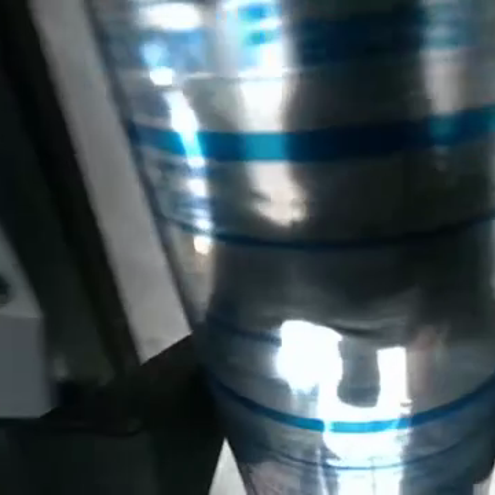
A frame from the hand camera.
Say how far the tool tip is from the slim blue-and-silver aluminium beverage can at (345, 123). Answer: 70 millimeters
